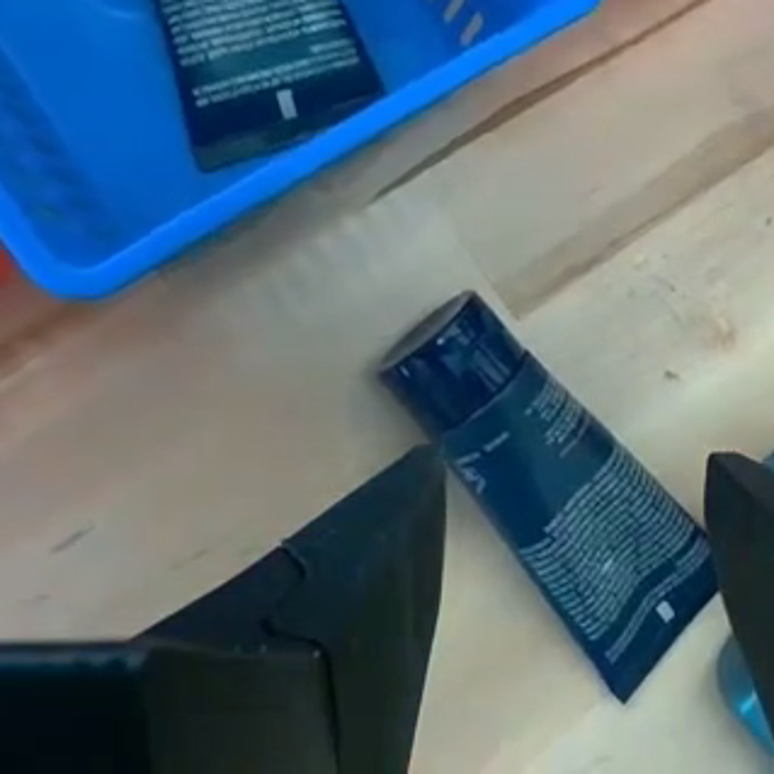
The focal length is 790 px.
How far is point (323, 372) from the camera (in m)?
0.184
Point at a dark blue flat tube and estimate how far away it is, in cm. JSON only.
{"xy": [559, 496], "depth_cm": 17.4}
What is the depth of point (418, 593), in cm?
8.6
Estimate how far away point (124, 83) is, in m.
0.174
